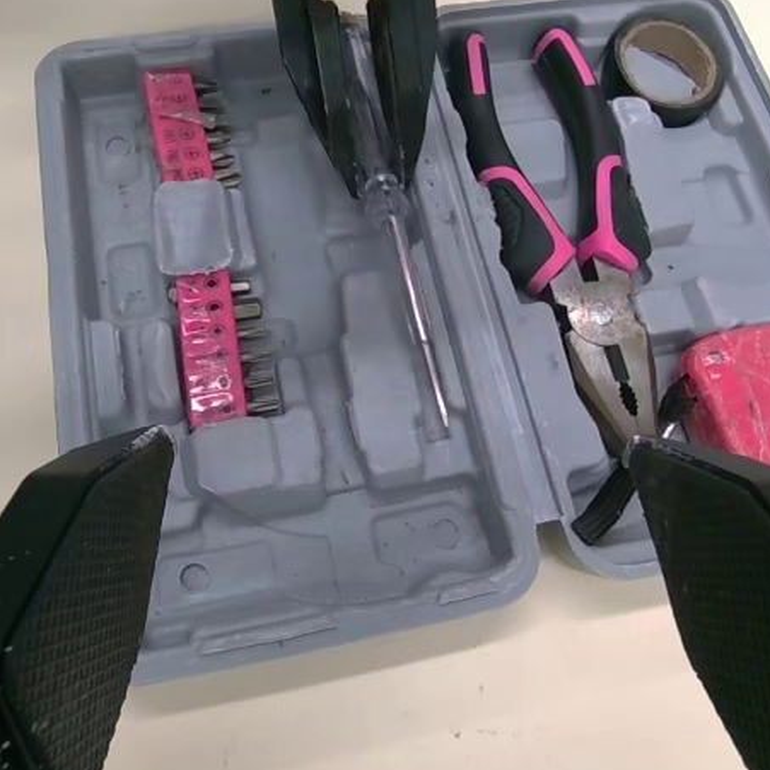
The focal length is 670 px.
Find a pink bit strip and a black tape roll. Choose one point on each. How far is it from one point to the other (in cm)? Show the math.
Pink bit strip: pixel (564, 250), depth ~ 19.9 cm
Black tape roll: pixel (658, 36), depth ~ 24.1 cm
Offset in the image plane ~ 9.9 cm
Depth offset = 24.1 - 19.9 = 4.2 cm
Distance = sqrt(offset in the image plane**2 + depth offset**2) = sqrt(9.9**2 + 4.2**2) = 10.8 cm
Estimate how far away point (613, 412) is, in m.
0.187
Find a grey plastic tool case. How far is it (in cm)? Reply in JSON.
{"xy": [337, 519], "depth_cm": 18.5}
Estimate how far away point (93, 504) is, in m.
0.071
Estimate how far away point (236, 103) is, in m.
0.223
